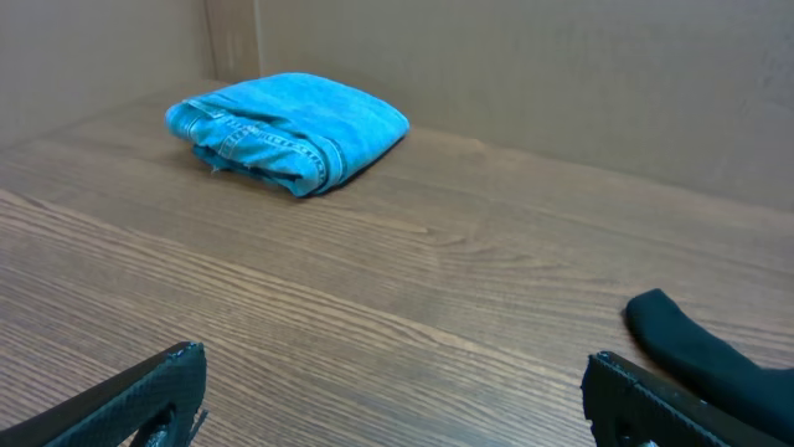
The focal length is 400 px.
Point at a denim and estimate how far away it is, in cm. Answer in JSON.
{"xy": [290, 129], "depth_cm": 42.5}
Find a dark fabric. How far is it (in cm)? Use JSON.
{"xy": [748, 390], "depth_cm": 27.2}
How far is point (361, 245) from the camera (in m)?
0.380
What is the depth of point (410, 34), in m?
0.562
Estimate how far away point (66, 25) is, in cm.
47.7
